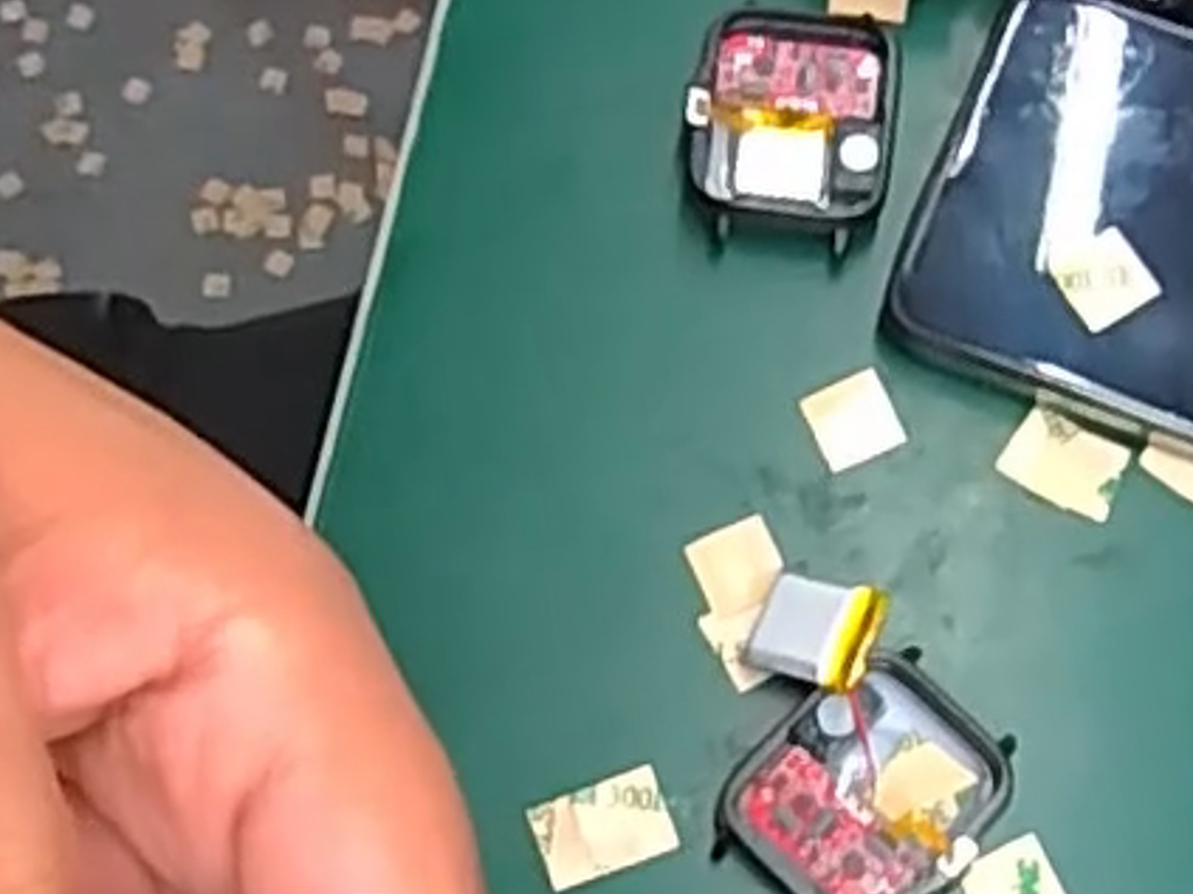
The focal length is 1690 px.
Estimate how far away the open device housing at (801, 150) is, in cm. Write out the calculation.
Endpoints: (834, 19), (836, 260)
Actual size ~ 4.6 cm
Size in the image = sqrt((836 - 834)**2 + (260 - 19)**2) = 241 px
Depth = focal length * actual size / size in the image = 1690 * 4.6 / 241 = 32.3 cm
